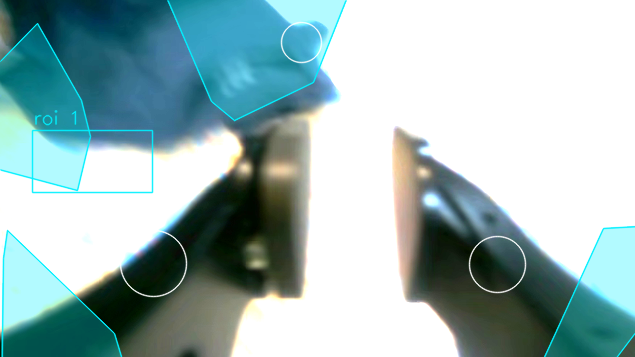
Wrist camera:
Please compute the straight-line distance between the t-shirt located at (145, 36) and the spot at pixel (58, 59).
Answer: ~0.107 m
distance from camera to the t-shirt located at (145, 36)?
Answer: ~0.472 m
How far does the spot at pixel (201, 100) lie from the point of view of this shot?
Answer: ~0.438 m
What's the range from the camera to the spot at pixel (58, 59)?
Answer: ~0.490 m
